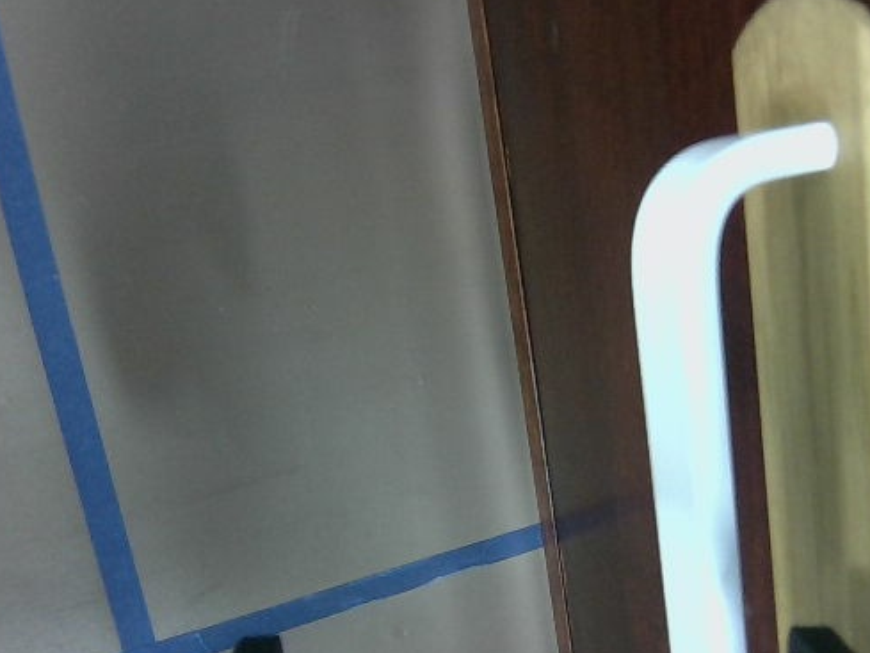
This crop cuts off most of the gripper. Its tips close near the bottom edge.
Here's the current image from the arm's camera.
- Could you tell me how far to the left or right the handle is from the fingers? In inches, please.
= right: 0.8
